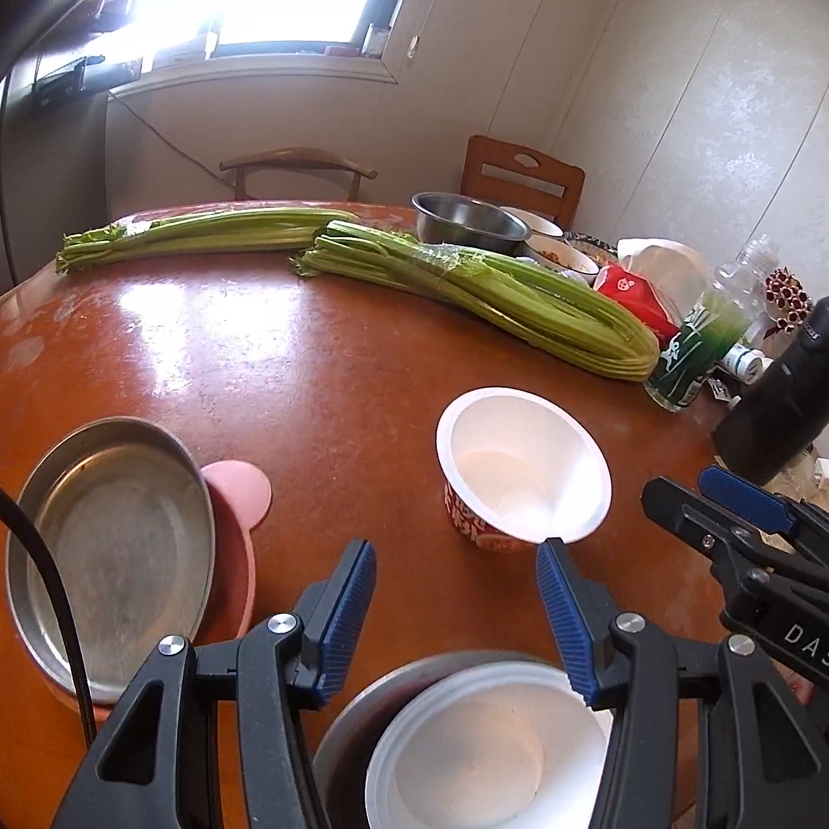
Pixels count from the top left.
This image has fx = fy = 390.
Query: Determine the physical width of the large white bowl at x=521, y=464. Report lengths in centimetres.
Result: about 10.9 centimetres
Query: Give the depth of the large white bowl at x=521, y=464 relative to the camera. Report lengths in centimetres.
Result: about 27.5 centimetres
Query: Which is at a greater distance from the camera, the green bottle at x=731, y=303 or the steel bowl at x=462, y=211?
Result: the steel bowl
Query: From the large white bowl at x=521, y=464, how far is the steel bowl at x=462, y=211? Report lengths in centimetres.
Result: about 41.1 centimetres
